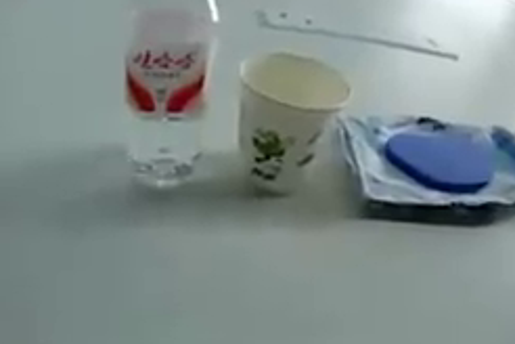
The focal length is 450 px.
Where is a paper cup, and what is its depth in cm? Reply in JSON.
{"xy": [296, 116], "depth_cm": 26.3}
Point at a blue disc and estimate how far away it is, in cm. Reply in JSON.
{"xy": [446, 160], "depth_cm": 37.5}
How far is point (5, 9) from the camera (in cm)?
43.6
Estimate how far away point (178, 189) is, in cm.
29.7
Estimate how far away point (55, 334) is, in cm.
20.1
